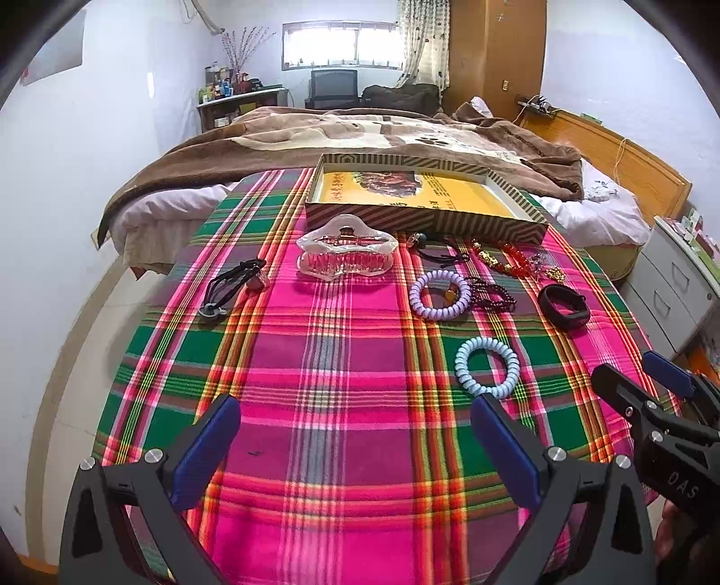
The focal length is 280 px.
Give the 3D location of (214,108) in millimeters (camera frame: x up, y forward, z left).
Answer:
(1811, 1671, 1252)

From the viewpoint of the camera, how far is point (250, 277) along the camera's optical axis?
0.750ft

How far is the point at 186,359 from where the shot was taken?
185 millimetres

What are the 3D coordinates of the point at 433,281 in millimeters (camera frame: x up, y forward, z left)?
(32, 257, -72)

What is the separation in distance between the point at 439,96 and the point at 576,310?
266.9 centimetres

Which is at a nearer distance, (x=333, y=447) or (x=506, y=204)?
(x=333, y=447)

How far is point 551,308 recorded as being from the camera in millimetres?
220

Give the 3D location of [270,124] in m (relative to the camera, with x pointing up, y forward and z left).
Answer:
(0.726, 0.833, 0.333)

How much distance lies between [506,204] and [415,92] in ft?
7.361

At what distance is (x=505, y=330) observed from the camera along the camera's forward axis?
216 millimetres

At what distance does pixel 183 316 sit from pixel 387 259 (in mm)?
198

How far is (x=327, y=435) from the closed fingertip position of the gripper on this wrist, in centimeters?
4.9

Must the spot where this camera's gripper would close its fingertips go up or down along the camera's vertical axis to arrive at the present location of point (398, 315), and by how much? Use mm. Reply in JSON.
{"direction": "up", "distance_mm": 35}

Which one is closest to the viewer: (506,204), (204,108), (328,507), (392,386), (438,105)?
(328,507)

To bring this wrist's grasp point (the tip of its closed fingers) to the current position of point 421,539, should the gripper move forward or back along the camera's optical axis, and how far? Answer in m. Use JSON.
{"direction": "back", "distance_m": 0.019}

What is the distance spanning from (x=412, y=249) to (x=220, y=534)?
306mm

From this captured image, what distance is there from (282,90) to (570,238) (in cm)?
238.3

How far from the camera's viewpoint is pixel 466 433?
0.156 metres

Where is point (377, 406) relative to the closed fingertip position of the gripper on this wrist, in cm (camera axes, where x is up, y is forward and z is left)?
(-2.3, 4.0, -1.3)

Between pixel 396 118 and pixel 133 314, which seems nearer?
pixel 133 314

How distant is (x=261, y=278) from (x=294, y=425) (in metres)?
0.135

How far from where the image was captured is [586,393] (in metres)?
0.169

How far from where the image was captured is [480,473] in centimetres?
13.7

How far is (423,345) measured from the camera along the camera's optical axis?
20.5cm

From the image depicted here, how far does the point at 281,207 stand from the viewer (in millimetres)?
356

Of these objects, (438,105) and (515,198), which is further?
(438,105)

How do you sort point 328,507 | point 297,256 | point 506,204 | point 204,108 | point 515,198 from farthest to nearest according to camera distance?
point 204,108 → point 506,204 → point 515,198 → point 297,256 → point 328,507
